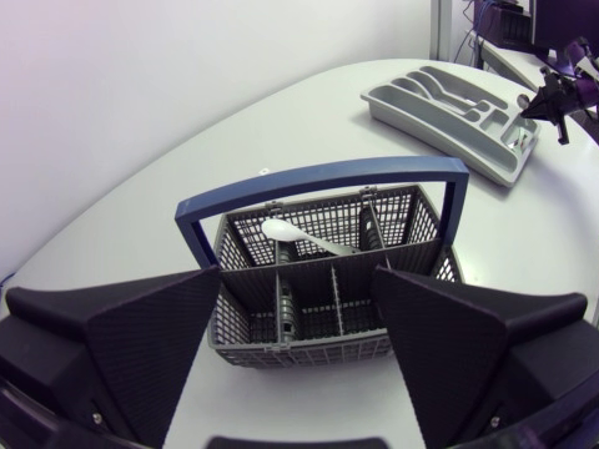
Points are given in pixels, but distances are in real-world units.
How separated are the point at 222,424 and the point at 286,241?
0.232 meters

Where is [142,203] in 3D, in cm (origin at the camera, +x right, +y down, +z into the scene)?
(-32.4, -3.8, 52.2)

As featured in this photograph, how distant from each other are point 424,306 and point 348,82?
2.524 ft

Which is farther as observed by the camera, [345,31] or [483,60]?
[483,60]

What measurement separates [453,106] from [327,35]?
0.445 meters

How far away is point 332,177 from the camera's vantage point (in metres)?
0.167

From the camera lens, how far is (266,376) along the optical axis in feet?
0.970

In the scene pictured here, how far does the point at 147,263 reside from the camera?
42.4cm

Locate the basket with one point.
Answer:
(333, 293)

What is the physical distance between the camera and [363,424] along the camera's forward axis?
24.4cm

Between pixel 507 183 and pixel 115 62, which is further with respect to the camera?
pixel 115 62

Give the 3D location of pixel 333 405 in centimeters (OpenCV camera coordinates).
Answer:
(3.8, 20.0, 26.4)

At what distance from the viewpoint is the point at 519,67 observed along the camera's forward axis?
71.9 cm

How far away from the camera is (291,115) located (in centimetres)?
63.4

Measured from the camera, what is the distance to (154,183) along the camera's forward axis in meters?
0.556

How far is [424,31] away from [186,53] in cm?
108.6

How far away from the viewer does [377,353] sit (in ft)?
0.856

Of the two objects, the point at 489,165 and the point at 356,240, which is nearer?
the point at 356,240
